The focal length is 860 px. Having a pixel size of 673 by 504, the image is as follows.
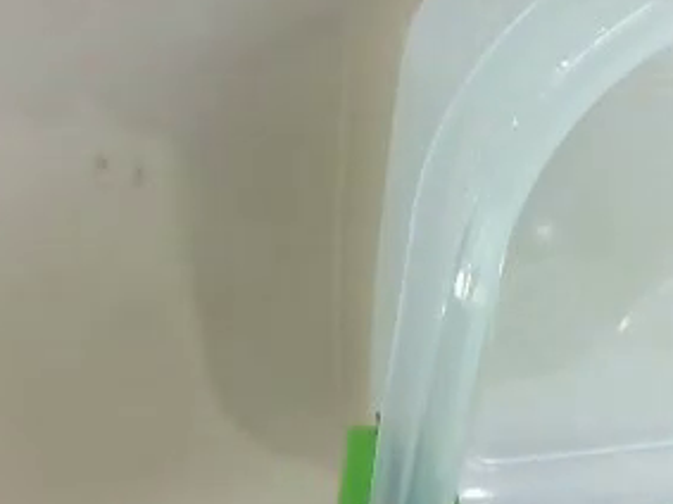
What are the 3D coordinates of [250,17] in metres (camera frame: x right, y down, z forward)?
(-0.018, -0.050, 0.178)

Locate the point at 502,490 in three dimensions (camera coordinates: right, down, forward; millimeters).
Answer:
(46, 66, 230)

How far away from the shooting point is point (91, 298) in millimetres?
200

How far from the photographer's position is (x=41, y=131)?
18.1 centimetres

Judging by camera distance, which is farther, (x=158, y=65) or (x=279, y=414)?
(x=279, y=414)

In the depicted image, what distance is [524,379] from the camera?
0.215 meters

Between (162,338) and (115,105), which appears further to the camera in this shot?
(162,338)

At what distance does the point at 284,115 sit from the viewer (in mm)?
189

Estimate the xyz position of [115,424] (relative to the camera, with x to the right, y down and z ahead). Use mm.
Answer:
(-58, 45, 216)

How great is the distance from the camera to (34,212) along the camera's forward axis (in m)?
0.189

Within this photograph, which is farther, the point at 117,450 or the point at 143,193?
the point at 117,450

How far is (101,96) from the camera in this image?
18.0 cm

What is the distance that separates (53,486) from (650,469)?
17.1 cm

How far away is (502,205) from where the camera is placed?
101 mm

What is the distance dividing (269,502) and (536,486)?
0.247ft

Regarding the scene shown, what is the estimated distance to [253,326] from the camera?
0.691ft

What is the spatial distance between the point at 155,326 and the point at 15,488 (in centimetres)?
6.6

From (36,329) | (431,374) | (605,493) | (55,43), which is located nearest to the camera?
(431,374)

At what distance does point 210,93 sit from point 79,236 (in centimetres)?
4.5

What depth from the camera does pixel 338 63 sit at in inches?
7.31

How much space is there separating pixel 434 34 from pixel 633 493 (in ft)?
0.486

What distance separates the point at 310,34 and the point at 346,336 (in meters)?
0.077

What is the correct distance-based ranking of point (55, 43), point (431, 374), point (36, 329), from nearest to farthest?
point (431, 374), point (55, 43), point (36, 329)
